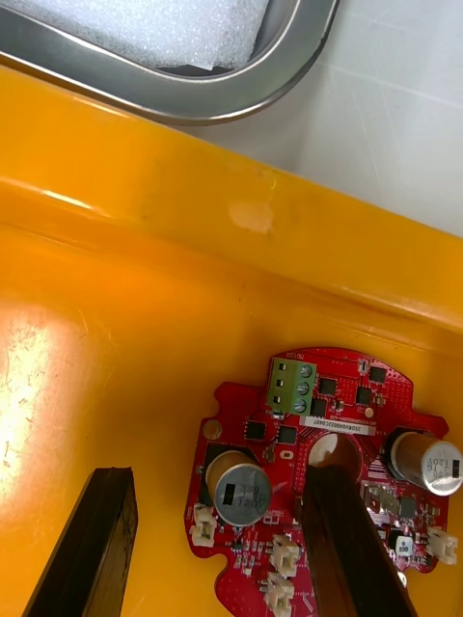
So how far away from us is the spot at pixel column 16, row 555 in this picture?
Roughly 114 mm.
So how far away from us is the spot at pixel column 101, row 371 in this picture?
Roughly 116 mm.
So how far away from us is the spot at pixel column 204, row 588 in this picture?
Roughly 123 mm.
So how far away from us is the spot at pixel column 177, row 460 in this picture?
Roughly 120 mm.
